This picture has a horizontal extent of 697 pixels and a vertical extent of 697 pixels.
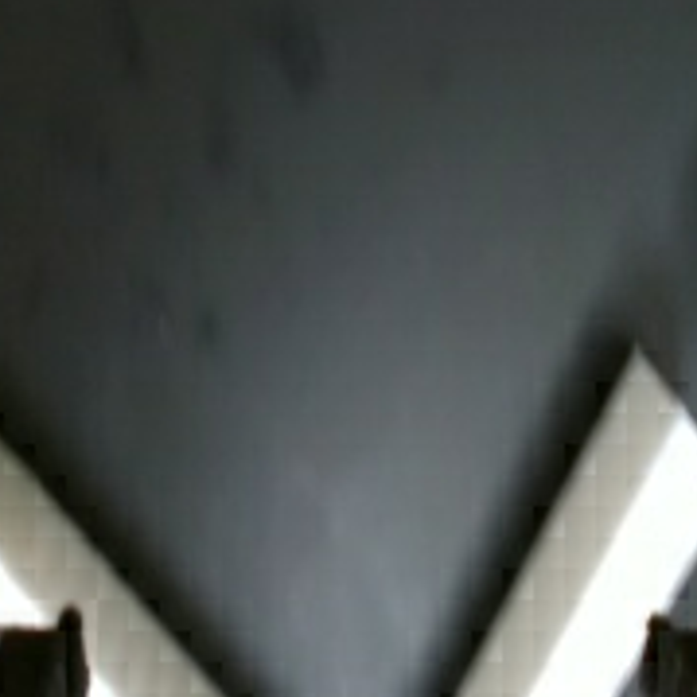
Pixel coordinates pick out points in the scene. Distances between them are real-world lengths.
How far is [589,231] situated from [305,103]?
97 millimetres

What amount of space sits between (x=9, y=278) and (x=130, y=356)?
43 mm

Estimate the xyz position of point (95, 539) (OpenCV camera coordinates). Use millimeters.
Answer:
(-94, 40, 226)

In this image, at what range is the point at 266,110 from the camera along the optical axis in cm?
19.9

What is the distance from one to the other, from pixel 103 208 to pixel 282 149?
62 millimetres

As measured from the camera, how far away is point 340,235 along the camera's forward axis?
0.678 ft

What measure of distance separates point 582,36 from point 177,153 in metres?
0.131

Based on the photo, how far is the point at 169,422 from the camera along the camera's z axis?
21.8cm

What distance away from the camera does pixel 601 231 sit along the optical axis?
20.8 centimetres

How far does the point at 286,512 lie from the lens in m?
0.224

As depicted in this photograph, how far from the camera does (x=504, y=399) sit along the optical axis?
218 mm

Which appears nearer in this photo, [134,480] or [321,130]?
[321,130]

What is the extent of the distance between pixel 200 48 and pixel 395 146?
0.214ft

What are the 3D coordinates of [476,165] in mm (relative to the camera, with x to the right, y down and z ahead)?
(42, -34, 203)

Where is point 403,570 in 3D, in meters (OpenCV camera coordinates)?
(0.020, 0.046, 0.229)

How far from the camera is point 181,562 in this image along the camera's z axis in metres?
0.228

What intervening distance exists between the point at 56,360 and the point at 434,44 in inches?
5.61

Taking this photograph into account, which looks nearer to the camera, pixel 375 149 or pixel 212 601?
pixel 375 149

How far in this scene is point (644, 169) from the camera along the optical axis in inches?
8.05

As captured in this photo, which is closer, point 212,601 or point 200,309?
point 200,309

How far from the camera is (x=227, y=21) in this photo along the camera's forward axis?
194 mm
